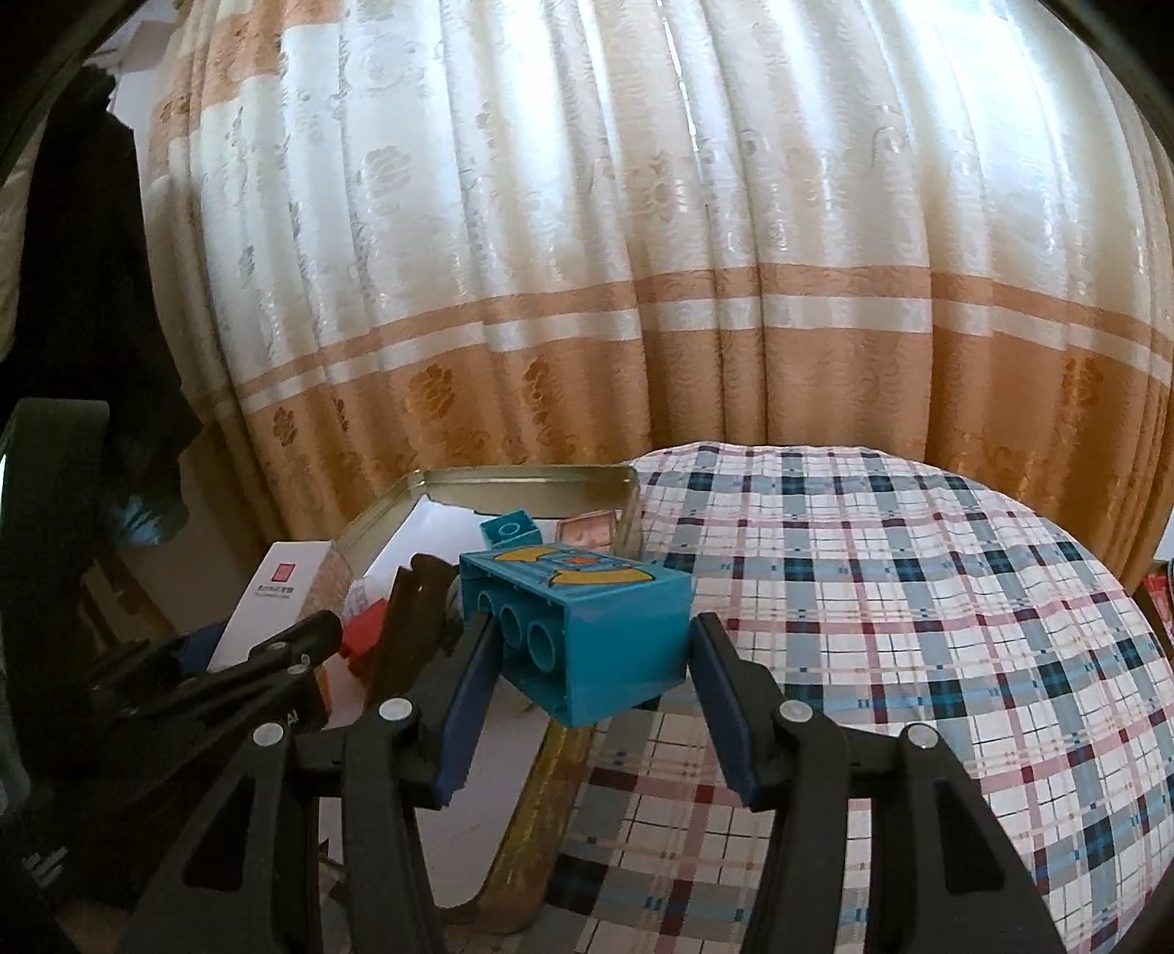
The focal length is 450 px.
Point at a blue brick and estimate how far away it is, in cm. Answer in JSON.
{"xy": [593, 627], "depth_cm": 9.6}
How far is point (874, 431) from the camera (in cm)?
40.8
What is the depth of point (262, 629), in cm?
14.4
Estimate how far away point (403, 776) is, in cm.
6.3
